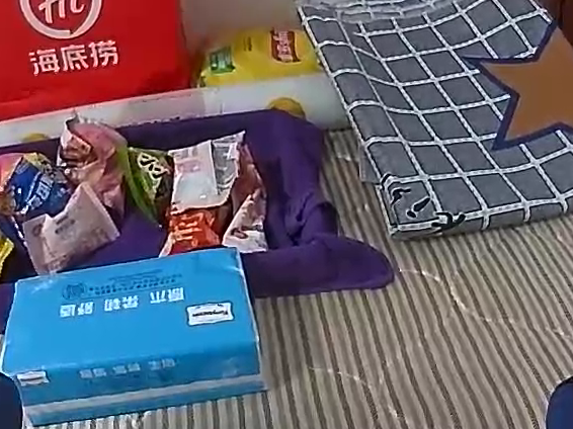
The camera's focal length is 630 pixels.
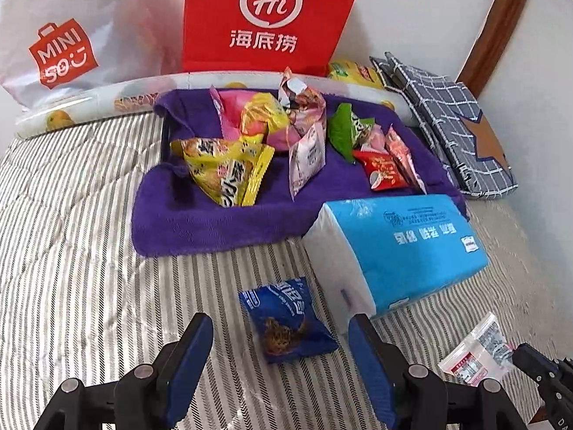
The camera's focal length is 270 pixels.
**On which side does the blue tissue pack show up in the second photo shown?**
right

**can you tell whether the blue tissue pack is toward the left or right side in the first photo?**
left

